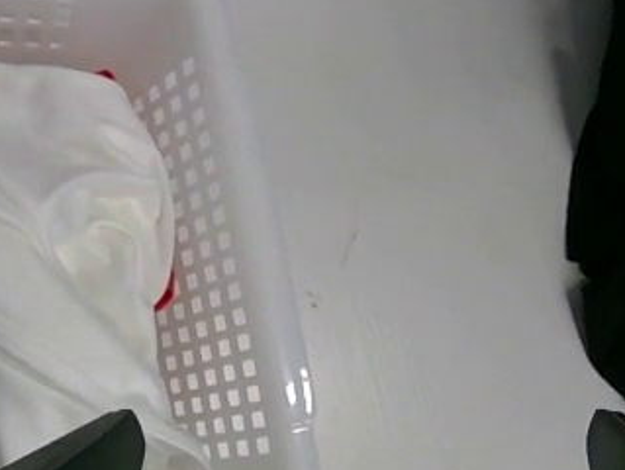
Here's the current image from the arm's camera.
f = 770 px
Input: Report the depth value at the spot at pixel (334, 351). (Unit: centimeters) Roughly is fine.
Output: Somewhere near 42cm.
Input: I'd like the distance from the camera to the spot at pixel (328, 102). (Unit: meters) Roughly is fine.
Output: That's 0.46m.
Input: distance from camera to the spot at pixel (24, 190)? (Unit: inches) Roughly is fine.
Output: 10in or so.
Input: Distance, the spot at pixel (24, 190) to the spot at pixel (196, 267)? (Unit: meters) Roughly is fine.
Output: Around 0.08m.
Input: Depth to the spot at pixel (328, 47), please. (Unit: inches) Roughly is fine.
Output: 18in, roughly.
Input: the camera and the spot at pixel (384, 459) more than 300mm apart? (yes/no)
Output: Yes.
